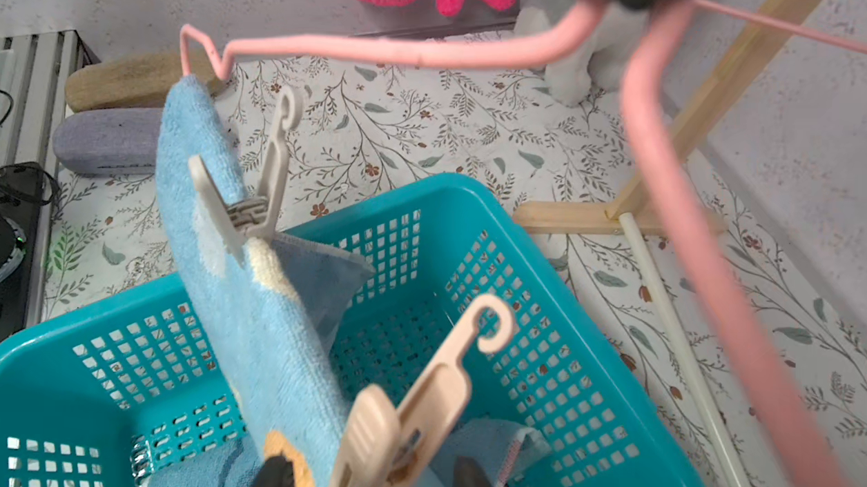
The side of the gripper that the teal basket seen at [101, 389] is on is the left.
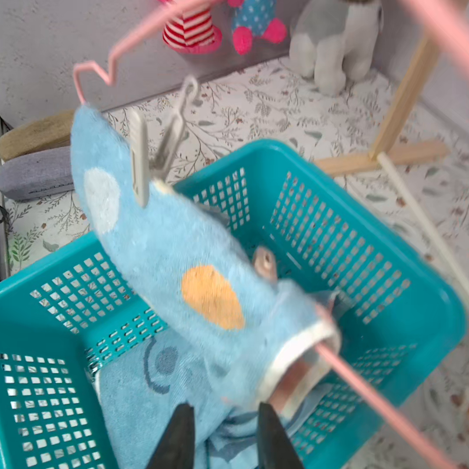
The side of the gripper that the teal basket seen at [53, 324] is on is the left.
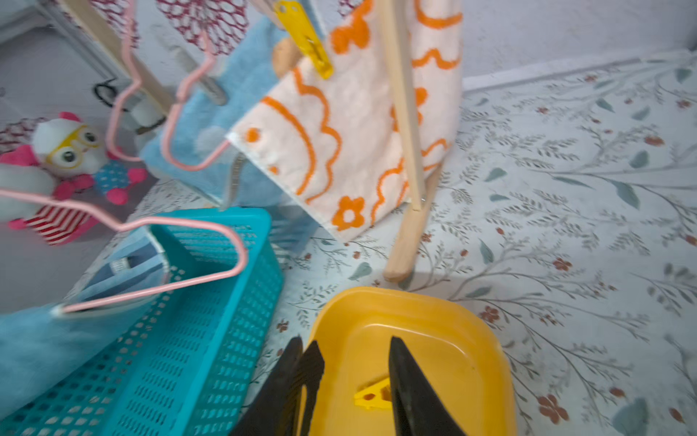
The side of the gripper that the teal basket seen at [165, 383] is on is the left.
